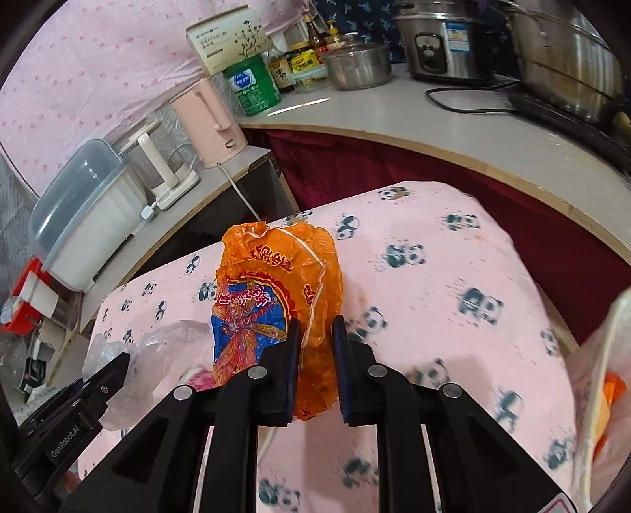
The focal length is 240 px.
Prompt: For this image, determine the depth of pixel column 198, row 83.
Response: 404 mm

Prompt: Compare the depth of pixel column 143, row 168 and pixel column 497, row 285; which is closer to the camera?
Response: Pixel column 497, row 285

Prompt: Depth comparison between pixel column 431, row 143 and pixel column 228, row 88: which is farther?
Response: Pixel column 228, row 88

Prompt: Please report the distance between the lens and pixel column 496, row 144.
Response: 227 mm

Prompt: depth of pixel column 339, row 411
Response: 154 mm

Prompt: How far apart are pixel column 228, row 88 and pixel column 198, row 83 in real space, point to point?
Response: 182 mm

